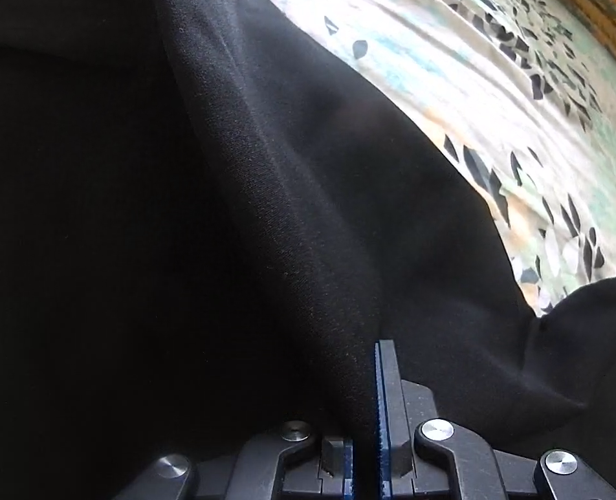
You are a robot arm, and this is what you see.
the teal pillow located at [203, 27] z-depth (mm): No teal pillow in view
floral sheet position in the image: [495, 80]
